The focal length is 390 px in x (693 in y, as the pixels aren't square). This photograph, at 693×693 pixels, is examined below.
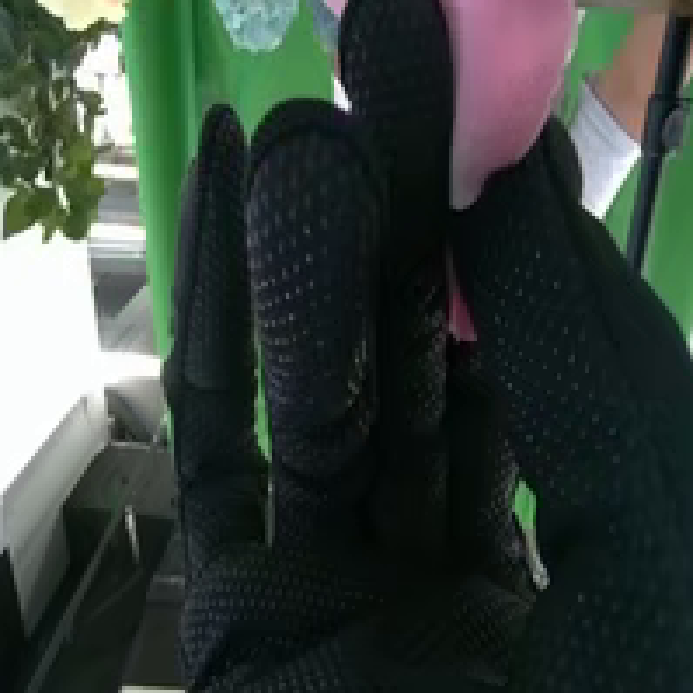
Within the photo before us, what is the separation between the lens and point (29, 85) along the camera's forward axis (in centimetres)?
222.3

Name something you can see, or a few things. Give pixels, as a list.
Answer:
- pale blue flower [255, 5]
- pink flower [513, 57]

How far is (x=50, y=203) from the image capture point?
239.8 cm

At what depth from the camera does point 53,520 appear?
9.006 ft

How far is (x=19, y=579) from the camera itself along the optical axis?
2.492m

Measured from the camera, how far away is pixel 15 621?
8.101 feet

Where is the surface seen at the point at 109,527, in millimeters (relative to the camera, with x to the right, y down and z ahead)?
(-1718, 738, 2832)

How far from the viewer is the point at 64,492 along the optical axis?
2836 millimetres

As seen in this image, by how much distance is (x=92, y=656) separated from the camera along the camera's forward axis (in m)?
2.381

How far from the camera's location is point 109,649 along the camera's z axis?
239.5cm

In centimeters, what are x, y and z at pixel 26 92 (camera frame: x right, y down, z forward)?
(-184.4, -82.3, 222.5)
